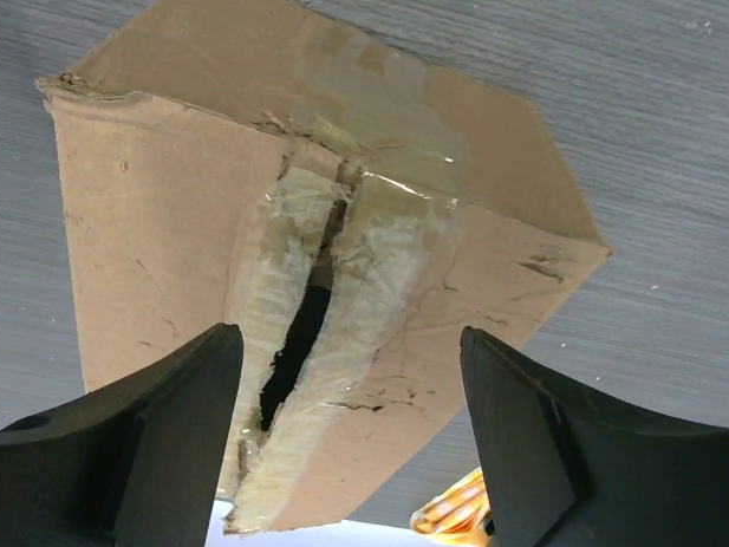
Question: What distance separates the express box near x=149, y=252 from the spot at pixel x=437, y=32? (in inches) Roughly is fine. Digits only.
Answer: 6

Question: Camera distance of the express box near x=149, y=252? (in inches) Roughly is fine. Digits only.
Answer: 6

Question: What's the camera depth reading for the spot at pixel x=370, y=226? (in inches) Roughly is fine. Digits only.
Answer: 6

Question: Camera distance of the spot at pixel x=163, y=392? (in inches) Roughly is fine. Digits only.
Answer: 3

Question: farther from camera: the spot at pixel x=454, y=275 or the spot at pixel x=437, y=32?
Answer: spot at pixel x=437, y=32

